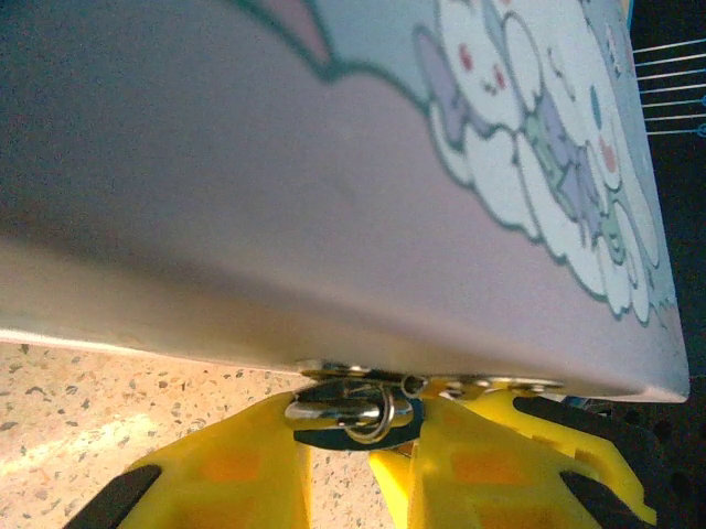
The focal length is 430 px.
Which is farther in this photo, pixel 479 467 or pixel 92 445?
pixel 92 445

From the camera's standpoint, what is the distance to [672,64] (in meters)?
0.556

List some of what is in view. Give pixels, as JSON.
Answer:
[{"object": "lavender tin box", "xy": [331, 165]}, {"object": "padlock", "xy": [344, 411]}]

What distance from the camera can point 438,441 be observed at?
0.230 feet

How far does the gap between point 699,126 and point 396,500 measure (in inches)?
25.46

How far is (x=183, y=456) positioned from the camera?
0.065 meters

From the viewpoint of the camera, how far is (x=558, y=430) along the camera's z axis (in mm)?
113

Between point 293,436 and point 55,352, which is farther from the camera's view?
point 55,352

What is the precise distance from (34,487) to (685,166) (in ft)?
2.286

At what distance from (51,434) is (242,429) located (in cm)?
6.6

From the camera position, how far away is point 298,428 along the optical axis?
0.074m

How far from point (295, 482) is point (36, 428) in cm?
8.3

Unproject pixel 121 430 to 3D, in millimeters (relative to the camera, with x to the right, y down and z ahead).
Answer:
(-65, 47, 120)

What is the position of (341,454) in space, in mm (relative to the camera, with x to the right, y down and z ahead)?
(-5, 88, 197)

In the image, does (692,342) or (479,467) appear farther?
(692,342)

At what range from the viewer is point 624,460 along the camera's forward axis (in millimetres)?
108

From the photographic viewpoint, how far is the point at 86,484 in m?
0.114

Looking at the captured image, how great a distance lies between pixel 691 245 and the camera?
545 millimetres
